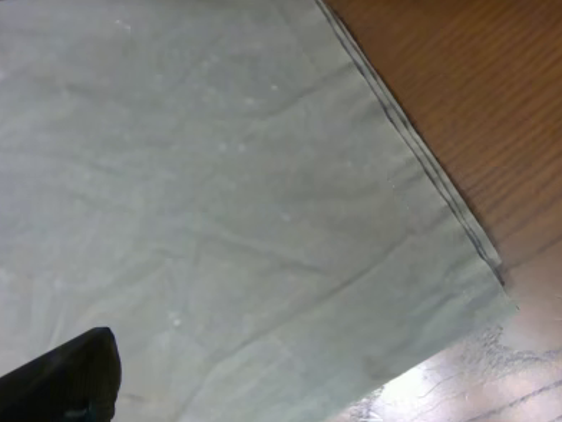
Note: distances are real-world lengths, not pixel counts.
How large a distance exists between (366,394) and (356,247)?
88 millimetres

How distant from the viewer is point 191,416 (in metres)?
0.29

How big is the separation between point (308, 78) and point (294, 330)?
0.452 ft

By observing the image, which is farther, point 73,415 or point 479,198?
point 479,198

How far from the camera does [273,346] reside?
270mm

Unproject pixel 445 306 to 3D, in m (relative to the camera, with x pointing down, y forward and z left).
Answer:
(0.052, 0.244, -0.089)

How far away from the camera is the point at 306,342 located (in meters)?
0.27

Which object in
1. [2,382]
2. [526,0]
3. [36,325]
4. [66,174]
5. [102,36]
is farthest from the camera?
[36,325]

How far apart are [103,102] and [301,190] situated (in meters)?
0.11

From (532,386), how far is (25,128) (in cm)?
31.1

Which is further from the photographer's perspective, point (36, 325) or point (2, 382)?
point (36, 325)

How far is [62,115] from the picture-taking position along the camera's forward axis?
0.26 metres

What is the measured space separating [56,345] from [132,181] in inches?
4.45

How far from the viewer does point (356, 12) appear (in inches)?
8.63

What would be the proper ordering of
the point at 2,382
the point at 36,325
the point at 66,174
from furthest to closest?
the point at 36,325 → the point at 66,174 → the point at 2,382

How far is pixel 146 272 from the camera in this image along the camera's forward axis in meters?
0.27

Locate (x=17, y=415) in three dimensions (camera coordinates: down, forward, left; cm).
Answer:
(3.1, 7.8, 4.0)

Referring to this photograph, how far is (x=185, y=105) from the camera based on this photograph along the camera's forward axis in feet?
0.81

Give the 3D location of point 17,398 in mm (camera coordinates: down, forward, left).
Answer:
(29, 78, 40)

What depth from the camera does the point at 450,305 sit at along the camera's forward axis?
0.24m

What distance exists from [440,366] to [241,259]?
126 mm

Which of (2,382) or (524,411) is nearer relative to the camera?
(2,382)

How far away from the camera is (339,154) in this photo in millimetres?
237
